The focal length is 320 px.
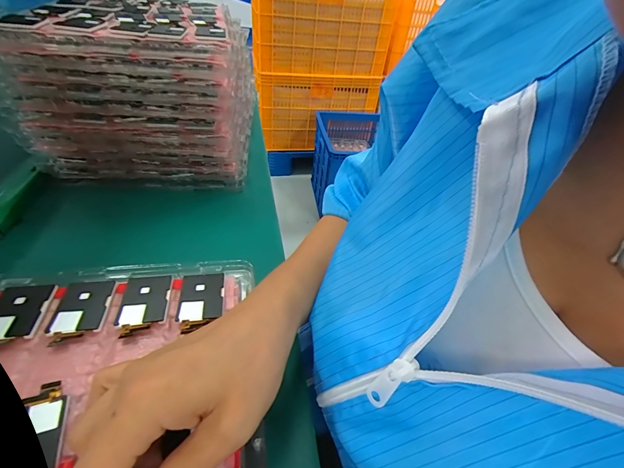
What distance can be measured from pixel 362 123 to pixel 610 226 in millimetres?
1620

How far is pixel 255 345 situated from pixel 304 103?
5.005 ft

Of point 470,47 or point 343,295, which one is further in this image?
point 343,295

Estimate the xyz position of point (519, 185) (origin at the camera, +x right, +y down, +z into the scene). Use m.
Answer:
(0.075, -0.018, 0.115)

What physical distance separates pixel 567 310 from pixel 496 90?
11.0 cm

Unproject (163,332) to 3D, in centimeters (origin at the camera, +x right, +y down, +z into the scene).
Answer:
(-11.2, 7.5, 24.3)

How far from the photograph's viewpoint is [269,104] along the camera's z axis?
150.4cm

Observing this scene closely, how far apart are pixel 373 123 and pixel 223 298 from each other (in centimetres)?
156.1

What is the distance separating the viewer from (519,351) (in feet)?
0.464

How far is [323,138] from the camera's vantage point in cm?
145.6

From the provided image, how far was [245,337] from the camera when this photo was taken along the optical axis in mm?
169

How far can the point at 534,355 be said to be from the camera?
137 mm

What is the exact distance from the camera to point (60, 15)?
37.3cm

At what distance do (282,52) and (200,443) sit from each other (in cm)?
148.9

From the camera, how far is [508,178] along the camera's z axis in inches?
4.57

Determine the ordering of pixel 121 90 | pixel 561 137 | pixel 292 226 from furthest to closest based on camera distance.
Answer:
pixel 292 226 → pixel 121 90 → pixel 561 137

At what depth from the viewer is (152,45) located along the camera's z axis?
13.44 inches

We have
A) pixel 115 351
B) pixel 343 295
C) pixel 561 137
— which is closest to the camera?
pixel 561 137

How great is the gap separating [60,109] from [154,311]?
0.270 meters

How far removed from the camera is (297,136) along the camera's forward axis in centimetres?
163.0

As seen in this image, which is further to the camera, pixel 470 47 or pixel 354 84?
pixel 354 84

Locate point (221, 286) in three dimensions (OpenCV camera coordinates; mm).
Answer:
(-77, 45, 274)
